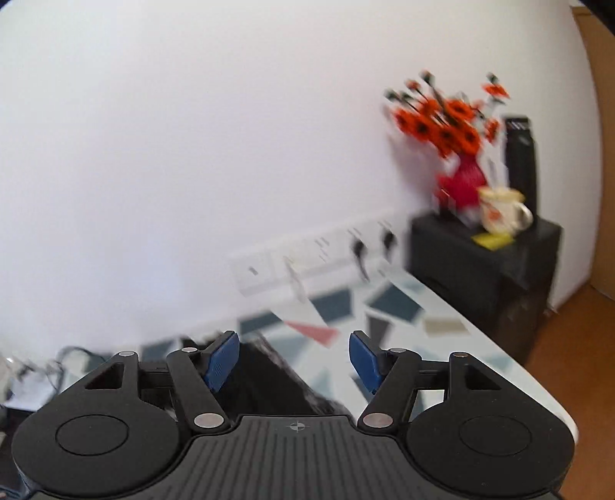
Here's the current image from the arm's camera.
I need to know which of the table near (442, 327) and the spot at pixel (208, 312) is farther from the camera. spot at pixel (208, 312)
